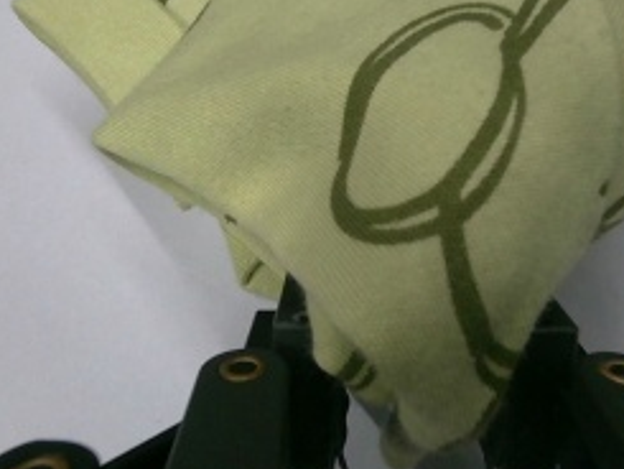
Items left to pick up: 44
Input: Tell me how far it is between the fabric @ column 418, row 189 and pixel column 317, row 1. Tell me briefly.
Output: roughly 1.2 inches
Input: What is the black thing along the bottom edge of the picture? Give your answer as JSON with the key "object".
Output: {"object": "gripper"}
Input: Tell me the distance from the viewpoint to pixel column 215, row 164. Answer in a sentence.
Output: Its depth is about 2.4 inches.
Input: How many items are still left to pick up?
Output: 44 items
Input: How much distance separates the camera from pixel column 159, row 80? Tell me briefly.
Output: Maybe 2.8 inches.
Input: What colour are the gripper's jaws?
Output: The gripper's jaws are black.
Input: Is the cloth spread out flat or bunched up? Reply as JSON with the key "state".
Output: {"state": "bunched up"}
Input: please estimate depth for the fabric @ column 418, row 189
Tell me briefly.
Output: Close to 2.1 inches.
